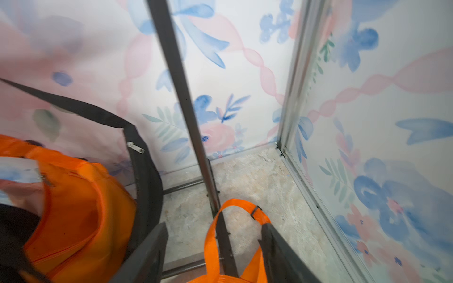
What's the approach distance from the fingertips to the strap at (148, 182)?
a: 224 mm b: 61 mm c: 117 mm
a
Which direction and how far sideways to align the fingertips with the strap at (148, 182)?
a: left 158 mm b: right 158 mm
a
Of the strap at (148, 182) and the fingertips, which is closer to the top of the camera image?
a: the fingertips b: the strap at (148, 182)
b
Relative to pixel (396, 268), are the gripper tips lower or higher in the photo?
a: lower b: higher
b
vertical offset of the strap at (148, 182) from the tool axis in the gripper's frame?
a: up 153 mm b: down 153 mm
b
